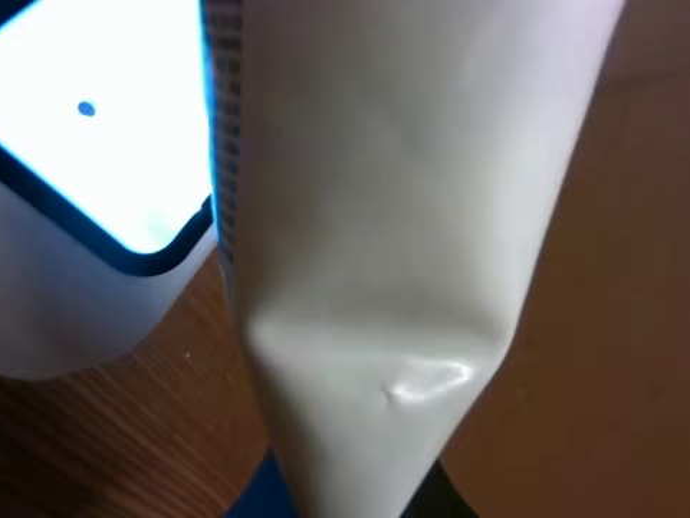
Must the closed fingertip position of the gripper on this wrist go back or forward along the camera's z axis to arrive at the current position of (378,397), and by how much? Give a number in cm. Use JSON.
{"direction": "back", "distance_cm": 2.7}

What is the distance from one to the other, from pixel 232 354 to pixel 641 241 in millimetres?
214

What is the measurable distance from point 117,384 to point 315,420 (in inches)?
5.72

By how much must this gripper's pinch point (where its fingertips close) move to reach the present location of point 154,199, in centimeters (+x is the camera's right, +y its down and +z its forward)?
(-5.3, -5.1, 3.4)

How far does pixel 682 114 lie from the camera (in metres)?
0.19

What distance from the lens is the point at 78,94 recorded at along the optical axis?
0.11 metres

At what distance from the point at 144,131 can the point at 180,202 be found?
0.070ft

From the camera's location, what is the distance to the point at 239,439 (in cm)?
23.0

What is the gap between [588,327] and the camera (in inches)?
10.79

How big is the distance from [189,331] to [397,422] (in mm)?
168

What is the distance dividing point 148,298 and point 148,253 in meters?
0.01

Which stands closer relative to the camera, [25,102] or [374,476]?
[374,476]

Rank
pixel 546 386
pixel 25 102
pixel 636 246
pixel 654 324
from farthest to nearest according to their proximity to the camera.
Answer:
pixel 546 386
pixel 654 324
pixel 636 246
pixel 25 102

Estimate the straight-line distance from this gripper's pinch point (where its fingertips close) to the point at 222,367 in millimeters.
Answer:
148

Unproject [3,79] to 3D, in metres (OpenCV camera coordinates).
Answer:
(-0.074, -0.039, 0.101)

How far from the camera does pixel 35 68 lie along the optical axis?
105mm

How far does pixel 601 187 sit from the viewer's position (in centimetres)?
22.1

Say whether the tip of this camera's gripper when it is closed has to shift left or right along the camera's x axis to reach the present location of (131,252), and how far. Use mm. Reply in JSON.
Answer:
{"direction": "left", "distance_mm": 58}

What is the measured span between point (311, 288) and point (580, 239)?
0.22 meters

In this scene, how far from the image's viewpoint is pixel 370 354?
0.07 meters

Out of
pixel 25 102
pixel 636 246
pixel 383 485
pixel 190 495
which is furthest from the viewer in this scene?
pixel 636 246

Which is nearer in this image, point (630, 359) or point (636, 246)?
point (636, 246)

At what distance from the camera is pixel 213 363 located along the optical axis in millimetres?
224

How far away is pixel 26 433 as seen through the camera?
0.498 feet

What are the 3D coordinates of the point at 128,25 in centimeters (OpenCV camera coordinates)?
(-5.6, -6.0, 12.0)

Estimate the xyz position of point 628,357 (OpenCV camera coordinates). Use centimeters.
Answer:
(17.1, 5.9, 27.8)

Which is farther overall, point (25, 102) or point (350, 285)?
point (25, 102)
